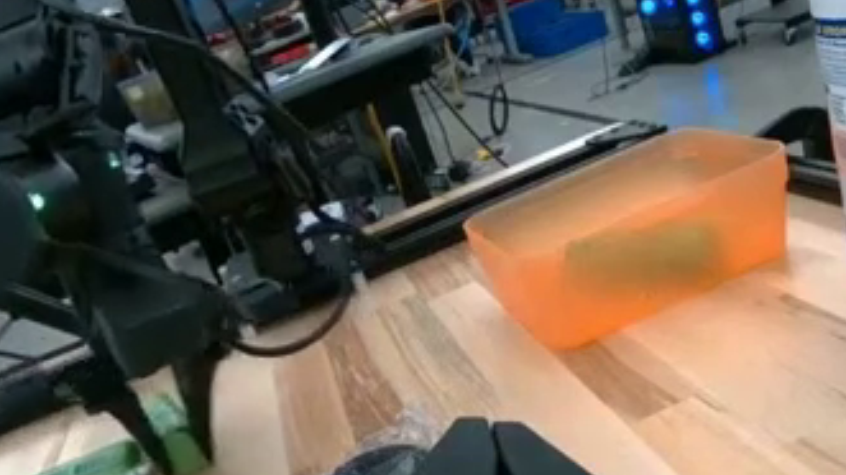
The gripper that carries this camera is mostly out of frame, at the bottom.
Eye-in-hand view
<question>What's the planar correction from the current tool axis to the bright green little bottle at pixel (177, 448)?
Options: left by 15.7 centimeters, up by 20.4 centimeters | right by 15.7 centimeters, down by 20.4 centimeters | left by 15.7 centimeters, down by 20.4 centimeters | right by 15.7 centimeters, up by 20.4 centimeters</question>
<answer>left by 15.7 centimeters, down by 20.4 centimeters</answer>
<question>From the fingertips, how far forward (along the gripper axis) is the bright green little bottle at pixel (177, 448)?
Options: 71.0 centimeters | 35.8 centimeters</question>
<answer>35.8 centimeters</answer>
